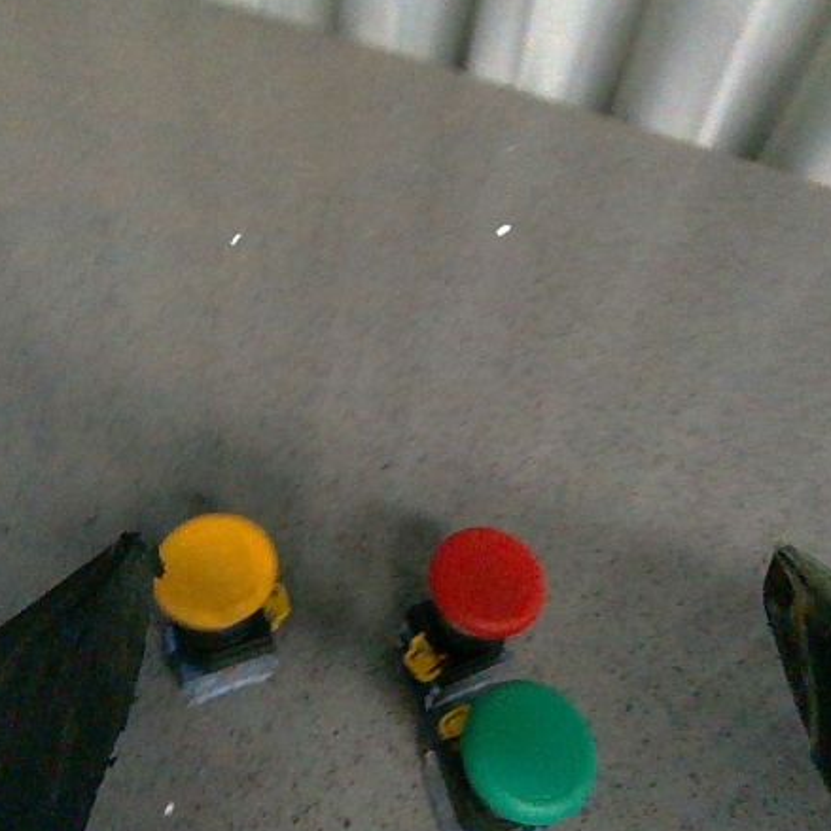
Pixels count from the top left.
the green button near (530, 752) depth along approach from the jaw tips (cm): 5.1
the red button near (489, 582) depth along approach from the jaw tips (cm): 9.8
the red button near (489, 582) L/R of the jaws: right
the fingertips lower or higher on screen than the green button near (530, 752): higher
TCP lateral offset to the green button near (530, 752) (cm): right 3.1
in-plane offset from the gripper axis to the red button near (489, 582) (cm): right 2.4; down 9.5
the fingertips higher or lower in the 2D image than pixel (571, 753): higher
